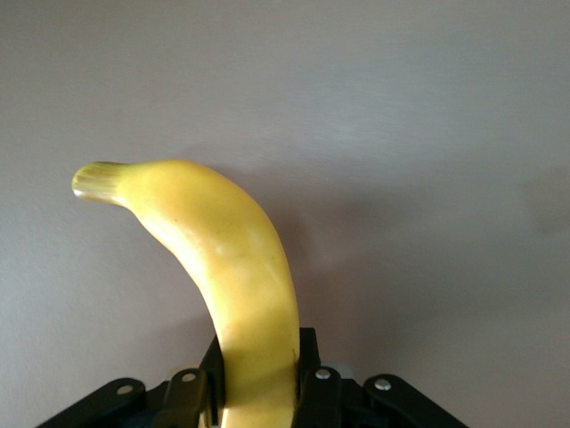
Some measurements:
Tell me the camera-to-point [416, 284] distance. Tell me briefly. Looking through the camera, point [416, 284] is about 6.9 inches away.
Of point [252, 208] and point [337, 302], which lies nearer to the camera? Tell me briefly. From the camera's viewpoint, the closer of point [252, 208] and point [337, 302] is point [252, 208].
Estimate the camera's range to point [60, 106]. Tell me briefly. The distance from the camera to point [60, 106] is 7.1 inches.
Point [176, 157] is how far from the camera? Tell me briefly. The z-distance from the camera to point [176, 157] is 7.0 inches.
